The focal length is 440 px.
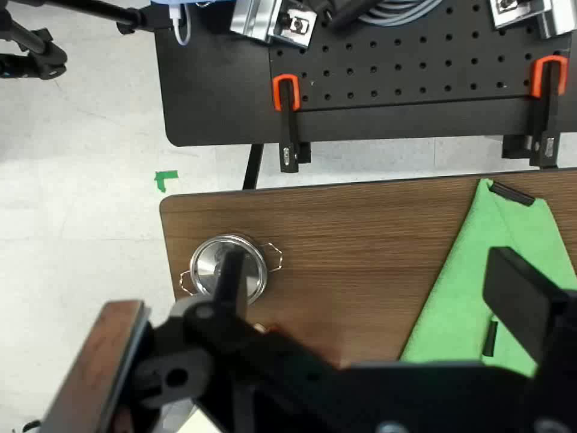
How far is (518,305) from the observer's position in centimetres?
13.6

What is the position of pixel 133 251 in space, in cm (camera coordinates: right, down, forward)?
(-52.4, 11.9, 149.7)

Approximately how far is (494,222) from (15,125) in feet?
4.96

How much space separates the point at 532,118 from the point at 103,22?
1.25 metres

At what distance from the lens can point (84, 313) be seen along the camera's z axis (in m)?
1.61

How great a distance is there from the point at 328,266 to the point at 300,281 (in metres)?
0.04

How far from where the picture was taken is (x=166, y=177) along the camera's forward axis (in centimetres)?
139.9

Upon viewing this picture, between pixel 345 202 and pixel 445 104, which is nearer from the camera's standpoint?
pixel 445 104

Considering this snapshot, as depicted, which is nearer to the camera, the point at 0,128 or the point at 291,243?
the point at 291,243

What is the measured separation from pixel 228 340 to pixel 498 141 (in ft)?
4.02

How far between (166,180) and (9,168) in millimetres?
568

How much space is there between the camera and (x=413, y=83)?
483 millimetres

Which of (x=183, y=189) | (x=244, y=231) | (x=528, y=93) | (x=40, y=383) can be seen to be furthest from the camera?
(x=40, y=383)

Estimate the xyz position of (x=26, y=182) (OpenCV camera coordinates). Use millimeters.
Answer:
(-886, -115, 1508)

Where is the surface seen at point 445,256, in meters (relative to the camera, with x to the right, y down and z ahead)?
(0.191, 0.048, 0.531)

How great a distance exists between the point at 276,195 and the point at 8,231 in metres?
1.41

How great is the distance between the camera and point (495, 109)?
0.47 meters

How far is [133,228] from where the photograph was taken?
1.47m

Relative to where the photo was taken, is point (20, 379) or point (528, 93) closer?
point (528, 93)

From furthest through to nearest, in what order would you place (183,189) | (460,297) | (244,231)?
1. (183,189)
2. (244,231)
3. (460,297)

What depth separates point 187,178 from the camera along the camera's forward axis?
138.5 cm

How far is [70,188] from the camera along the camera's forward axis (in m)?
1.48

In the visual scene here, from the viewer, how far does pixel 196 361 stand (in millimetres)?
104
